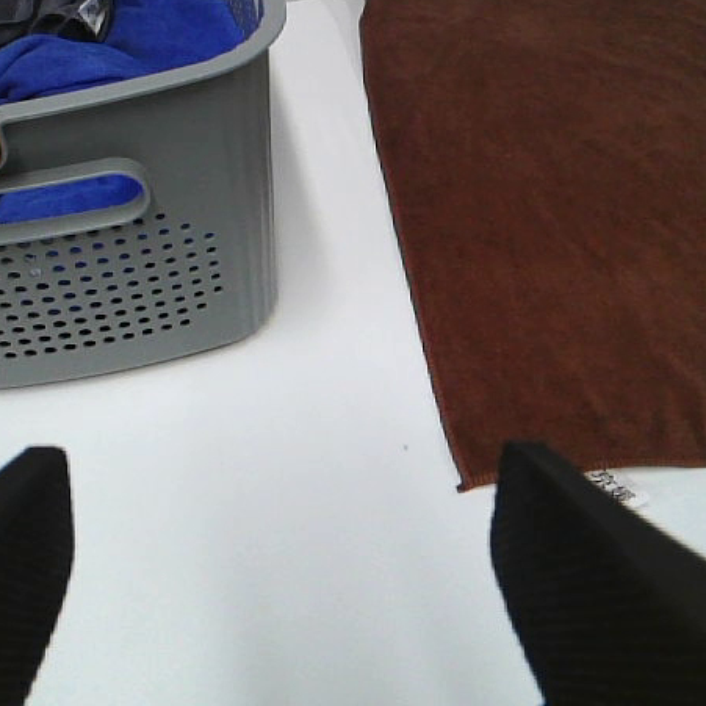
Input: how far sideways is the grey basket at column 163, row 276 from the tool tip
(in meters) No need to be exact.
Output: left 0.05 m
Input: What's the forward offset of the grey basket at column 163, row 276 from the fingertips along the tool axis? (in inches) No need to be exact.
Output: 10 in
